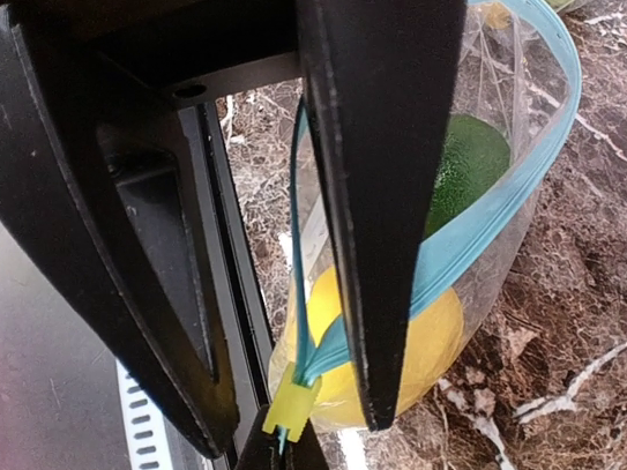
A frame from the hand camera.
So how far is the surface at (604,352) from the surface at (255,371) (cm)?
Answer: Just about 19.1 cm.
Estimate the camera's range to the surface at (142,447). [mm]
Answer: About 222 mm.
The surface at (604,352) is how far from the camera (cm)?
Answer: About 15.5 cm.
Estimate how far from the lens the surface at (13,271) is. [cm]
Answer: Roughly 35.5 cm.
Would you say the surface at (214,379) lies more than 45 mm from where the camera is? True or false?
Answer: True
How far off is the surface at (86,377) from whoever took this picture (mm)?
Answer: 261 mm from the camera.
